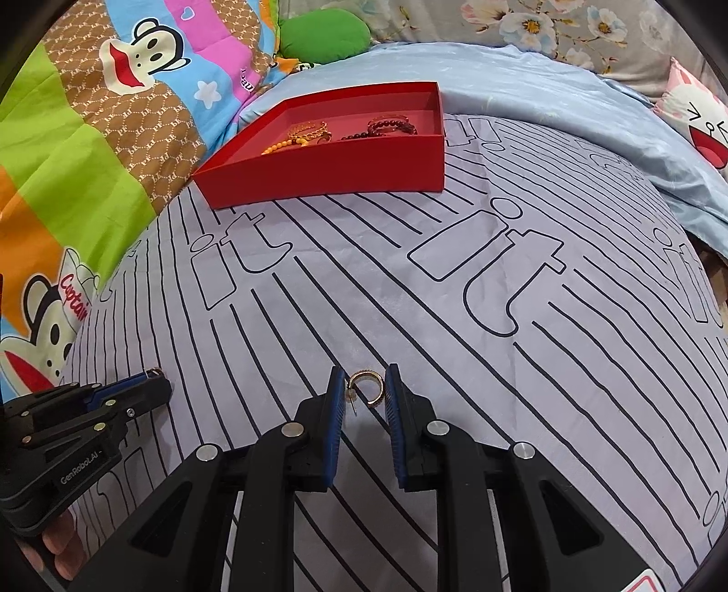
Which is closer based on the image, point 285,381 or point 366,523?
point 366,523

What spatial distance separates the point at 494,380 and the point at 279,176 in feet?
0.728

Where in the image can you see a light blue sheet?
(523, 86)

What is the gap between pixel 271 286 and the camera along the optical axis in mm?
180

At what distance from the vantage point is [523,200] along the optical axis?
18.9 centimetres

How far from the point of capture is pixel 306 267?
0.601 feet

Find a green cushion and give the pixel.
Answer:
(323, 33)

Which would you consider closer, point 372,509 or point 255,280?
point 372,509

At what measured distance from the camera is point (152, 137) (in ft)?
0.913

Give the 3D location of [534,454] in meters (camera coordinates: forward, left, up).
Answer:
(0.061, -0.047, -0.041)

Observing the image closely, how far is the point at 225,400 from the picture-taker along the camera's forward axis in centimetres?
14.0

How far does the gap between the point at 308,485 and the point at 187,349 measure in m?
0.147

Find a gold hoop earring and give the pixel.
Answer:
[366,387]

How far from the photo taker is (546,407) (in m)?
0.108

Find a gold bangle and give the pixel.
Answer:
[309, 130]

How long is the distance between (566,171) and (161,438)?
40.8 centimetres

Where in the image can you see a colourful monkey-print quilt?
[91,114]

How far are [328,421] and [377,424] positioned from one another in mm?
46

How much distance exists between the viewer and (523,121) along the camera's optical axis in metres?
0.286

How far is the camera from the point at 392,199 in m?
0.210

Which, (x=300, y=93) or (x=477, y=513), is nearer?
(x=477, y=513)

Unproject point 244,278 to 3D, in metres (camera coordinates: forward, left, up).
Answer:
(0.190, 0.087, 0.021)

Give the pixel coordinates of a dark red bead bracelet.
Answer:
(391, 125)
